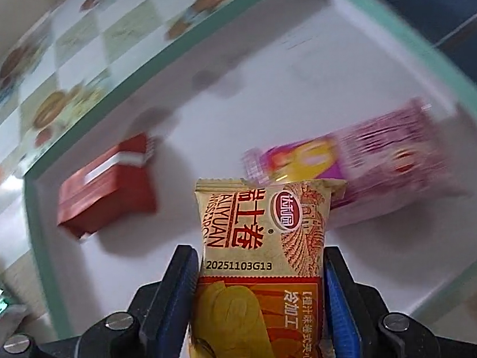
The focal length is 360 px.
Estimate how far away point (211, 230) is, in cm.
11.5
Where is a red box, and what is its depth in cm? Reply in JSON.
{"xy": [110, 188], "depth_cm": 21.4}
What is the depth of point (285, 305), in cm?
9.8
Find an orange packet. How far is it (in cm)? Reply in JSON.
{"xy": [258, 346], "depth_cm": 9.3}
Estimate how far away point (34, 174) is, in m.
0.257
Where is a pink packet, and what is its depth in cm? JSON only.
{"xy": [392, 162], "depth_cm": 15.7}
